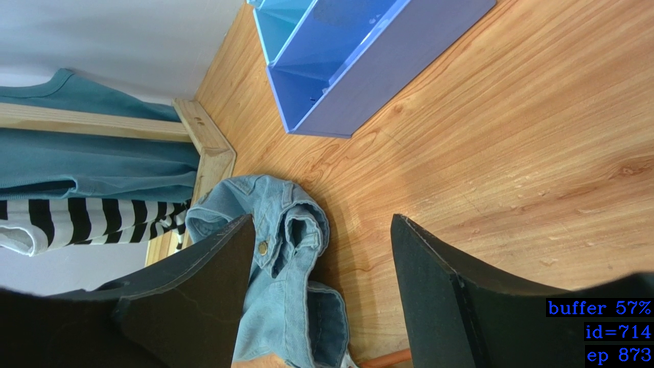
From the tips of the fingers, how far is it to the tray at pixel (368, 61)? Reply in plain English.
The separation between the fingertips and the tray at pixel (368, 61) measures 13.5 cm.
